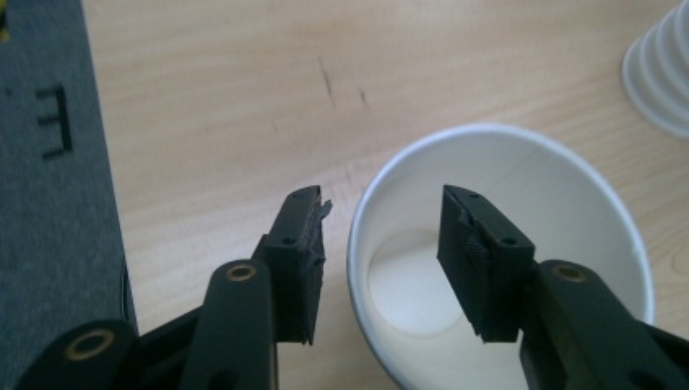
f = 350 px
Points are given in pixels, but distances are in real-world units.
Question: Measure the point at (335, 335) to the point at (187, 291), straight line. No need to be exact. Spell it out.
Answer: four inches

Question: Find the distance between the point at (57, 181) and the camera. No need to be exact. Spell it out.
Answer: thirty-six inches

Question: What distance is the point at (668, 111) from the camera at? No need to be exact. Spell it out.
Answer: nine inches

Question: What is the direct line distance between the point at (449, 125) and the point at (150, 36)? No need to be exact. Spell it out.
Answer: nine inches

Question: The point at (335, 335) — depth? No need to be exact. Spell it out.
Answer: eight inches

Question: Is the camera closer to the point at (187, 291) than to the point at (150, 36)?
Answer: yes

